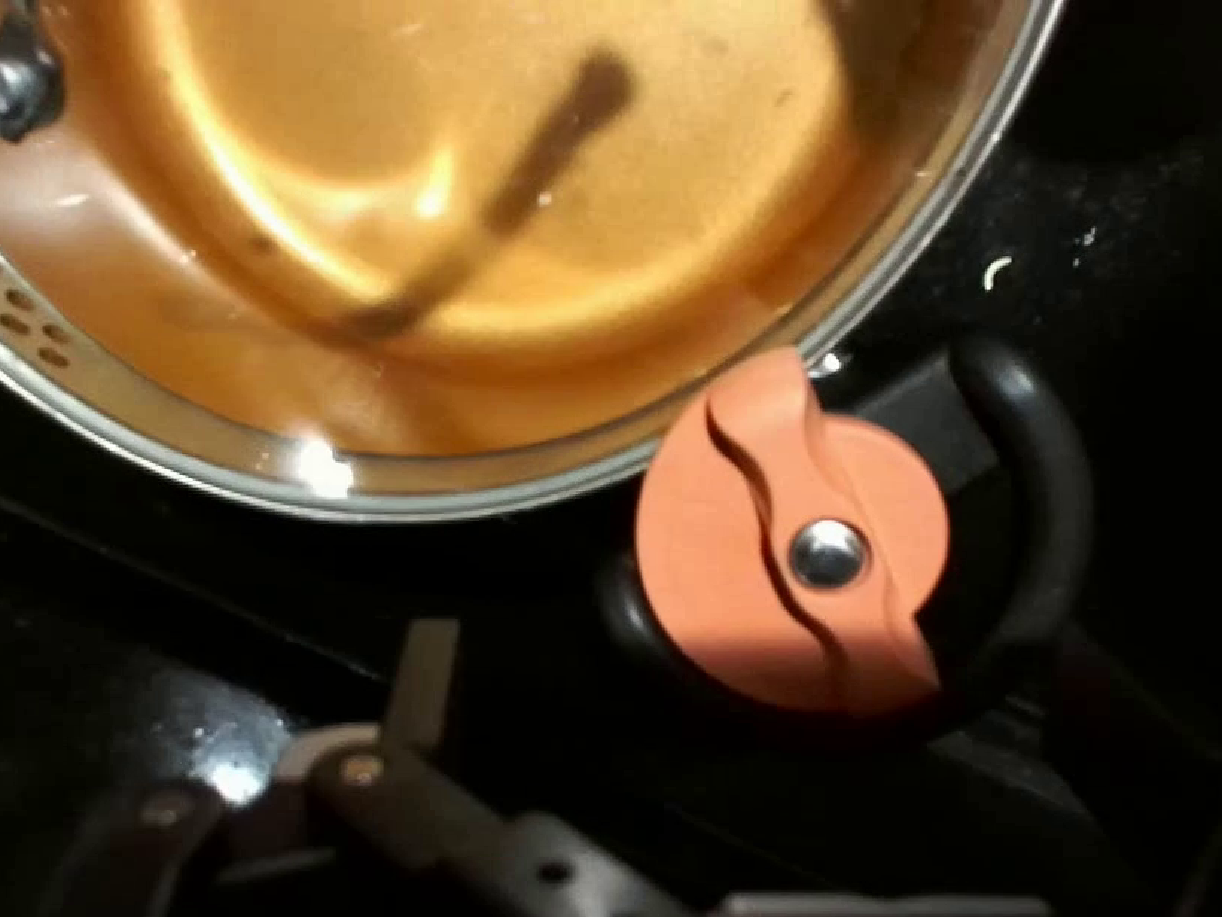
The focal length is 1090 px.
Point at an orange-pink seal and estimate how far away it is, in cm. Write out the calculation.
Position in the image: (724, 590)
Edge pixels: (661, 447), (938, 667)
Size in pixels = √((938 - 661)² + (667 - 447)²) = 354 px
True size ≈ 6.0 cm
Distance from the camera = focal length · true size / size in pixels = 1090 · 6.0 / 354 = 18.5 cm
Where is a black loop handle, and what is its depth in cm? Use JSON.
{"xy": [1054, 493], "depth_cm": 17.4}
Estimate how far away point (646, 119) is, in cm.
29.8
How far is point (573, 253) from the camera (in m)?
0.312
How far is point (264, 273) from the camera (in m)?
0.312
